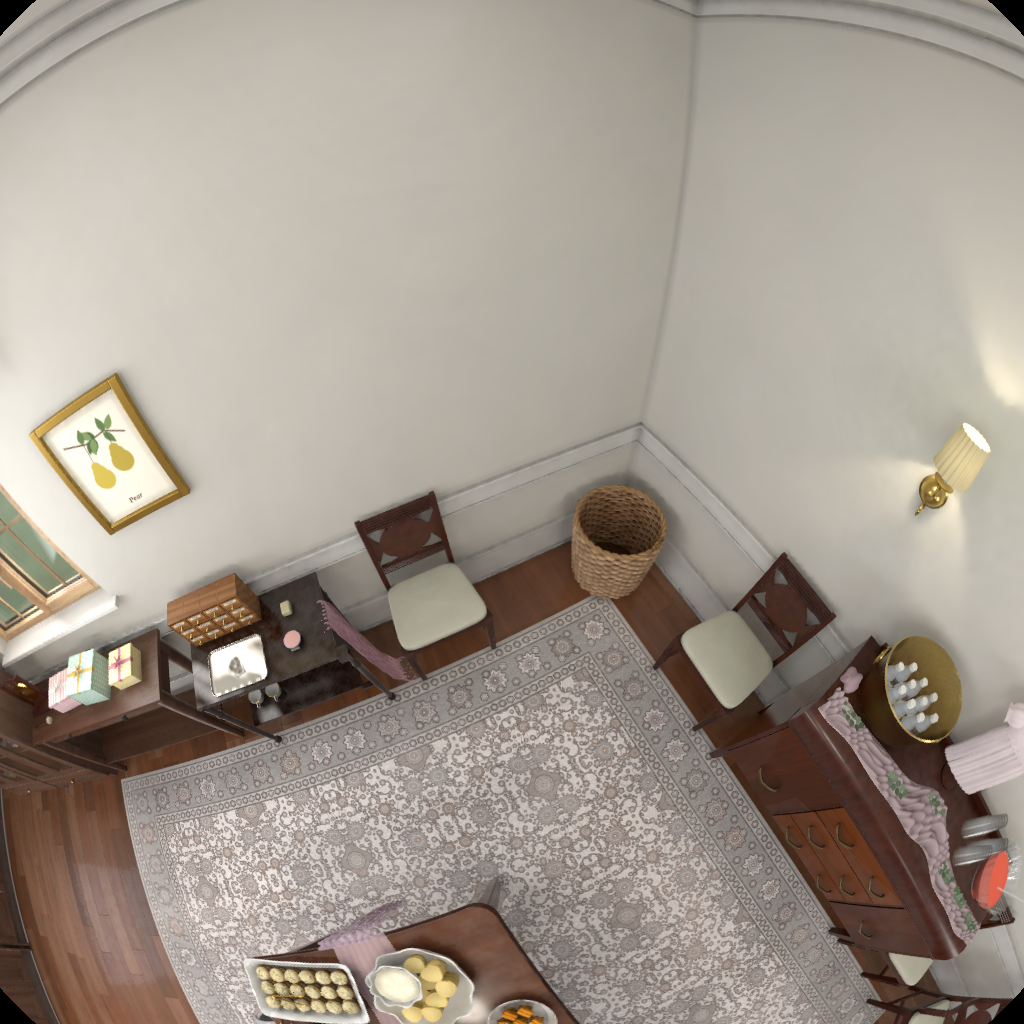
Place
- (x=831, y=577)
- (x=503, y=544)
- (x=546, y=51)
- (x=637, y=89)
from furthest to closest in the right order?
(x=503, y=544) > (x=831, y=577) > (x=637, y=89) > (x=546, y=51)

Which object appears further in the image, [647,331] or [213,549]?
[647,331]

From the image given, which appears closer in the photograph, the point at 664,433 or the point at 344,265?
the point at 344,265

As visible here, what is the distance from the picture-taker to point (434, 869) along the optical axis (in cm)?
147.5

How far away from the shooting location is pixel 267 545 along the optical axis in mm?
1573

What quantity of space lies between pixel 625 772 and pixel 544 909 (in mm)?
816

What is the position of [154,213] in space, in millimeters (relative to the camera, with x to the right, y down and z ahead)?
(-910, -760, 596)

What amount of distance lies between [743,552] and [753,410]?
697 mm

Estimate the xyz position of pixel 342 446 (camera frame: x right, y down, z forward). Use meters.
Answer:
(-0.622, -0.240, 1.449)

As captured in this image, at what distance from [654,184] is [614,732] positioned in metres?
2.476

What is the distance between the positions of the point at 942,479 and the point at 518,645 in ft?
6.833

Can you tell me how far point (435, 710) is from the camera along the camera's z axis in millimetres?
2017

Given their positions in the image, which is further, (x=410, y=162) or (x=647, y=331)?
(x=647, y=331)

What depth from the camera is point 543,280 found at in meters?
1.344

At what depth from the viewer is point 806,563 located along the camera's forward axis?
4.824 ft

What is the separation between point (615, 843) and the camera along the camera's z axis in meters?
1.541

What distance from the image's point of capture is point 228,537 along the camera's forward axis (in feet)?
4.713

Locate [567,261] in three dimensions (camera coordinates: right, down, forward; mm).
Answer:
(199, -900, 1323)

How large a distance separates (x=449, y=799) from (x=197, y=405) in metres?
1.988

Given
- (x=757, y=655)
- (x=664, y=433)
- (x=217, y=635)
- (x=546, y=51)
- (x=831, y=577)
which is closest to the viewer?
(x=546, y=51)

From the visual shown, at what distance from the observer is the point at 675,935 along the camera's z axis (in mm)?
1172

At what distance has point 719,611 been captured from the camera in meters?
2.116

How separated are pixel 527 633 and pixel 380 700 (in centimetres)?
90.0
